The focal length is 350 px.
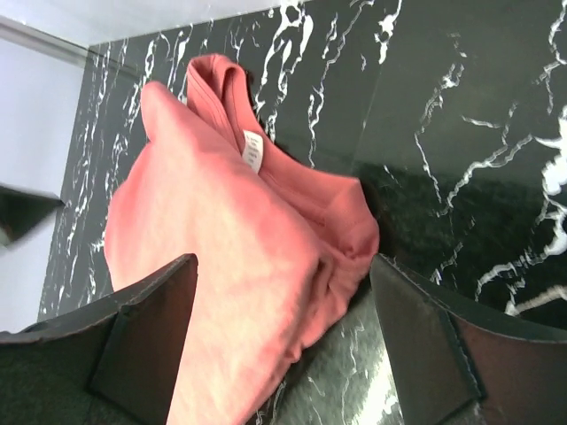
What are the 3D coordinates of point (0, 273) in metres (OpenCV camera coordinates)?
(-0.524, 0.104, 0.627)

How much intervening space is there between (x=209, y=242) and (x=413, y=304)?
0.147 meters

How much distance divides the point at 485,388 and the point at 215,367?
180 mm

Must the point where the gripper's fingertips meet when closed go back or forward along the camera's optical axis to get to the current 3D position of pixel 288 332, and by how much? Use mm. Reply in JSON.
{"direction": "forward", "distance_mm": 29}

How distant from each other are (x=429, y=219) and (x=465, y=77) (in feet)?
0.224

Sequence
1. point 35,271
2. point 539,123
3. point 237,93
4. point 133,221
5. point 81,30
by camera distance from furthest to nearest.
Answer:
point 35,271
point 81,30
point 133,221
point 237,93
point 539,123

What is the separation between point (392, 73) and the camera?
0.613ft

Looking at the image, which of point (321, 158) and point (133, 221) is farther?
point (133, 221)

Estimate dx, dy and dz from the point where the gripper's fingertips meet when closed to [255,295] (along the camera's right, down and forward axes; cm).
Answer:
(-1.5, 2.3, 3.8)

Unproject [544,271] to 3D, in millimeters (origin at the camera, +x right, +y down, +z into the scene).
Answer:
(100, 21, 133)

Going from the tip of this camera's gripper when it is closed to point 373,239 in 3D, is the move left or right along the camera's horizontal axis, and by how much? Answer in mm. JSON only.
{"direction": "right", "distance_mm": 46}

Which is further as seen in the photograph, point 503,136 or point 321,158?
point 321,158

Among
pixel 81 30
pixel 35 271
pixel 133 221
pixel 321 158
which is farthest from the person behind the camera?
pixel 35 271

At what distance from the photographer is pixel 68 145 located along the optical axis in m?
0.646

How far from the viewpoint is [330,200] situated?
7.86 inches

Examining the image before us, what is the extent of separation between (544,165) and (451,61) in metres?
0.066

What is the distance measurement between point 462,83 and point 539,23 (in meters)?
0.034

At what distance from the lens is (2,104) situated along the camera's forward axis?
1.856 ft

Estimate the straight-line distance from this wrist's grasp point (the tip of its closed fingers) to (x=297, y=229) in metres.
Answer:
0.026

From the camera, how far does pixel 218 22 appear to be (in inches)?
12.28

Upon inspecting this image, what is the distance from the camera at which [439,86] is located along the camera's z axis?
0.169 metres

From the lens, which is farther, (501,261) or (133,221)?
(133,221)

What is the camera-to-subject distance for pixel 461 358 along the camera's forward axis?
0.074m

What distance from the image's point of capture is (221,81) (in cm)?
27.6

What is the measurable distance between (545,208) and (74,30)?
0.627 m

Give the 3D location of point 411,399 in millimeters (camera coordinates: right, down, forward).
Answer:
(37, 55, 103)

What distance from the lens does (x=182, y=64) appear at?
35.2 centimetres
